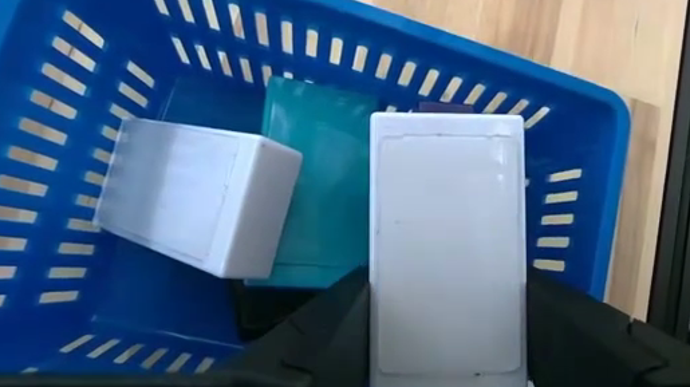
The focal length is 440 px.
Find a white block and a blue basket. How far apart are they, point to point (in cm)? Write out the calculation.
White block: at (196, 194), depth ~ 10.6 cm
Blue basket: at (91, 307), depth ~ 13.3 cm
Offset in the image plane ~ 5.8 cm
Depth offset = 13.3 - 10.6 = 2.7 cm
Distance = sqrt(offset in the image plane**2 + depth offset**2) = sqrt(5.8**2 + 2.7**2) = 6.4 cm
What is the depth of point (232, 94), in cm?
15.4
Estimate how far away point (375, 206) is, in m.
0.096
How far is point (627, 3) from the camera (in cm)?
20.1
